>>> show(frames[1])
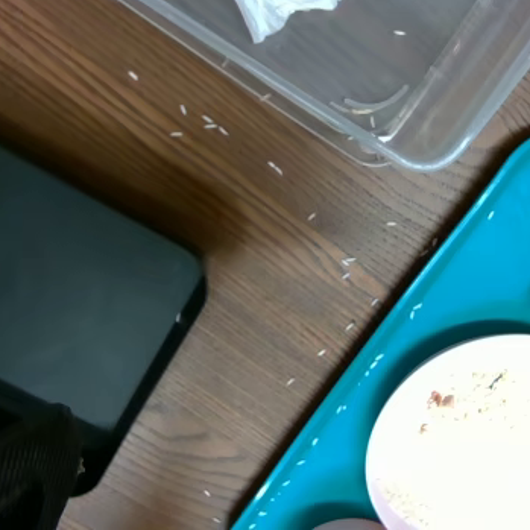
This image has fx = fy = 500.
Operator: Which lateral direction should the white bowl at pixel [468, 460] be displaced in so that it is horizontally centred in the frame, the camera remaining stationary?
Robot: left
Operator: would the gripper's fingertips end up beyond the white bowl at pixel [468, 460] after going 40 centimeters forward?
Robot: yes
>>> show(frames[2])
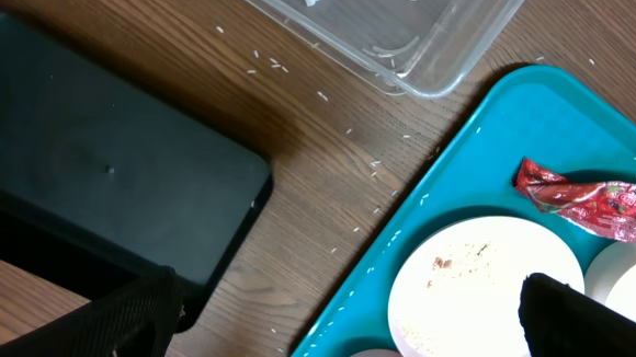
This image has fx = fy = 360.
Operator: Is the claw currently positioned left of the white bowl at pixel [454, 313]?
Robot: yes
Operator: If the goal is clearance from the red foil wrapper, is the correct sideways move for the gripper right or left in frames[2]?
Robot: left
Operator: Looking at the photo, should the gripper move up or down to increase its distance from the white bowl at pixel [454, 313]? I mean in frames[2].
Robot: up
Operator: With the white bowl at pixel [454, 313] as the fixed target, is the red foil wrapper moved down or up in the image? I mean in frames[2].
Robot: down
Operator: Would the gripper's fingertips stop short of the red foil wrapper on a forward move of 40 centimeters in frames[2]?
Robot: no
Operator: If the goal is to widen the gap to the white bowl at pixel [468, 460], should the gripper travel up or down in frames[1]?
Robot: up
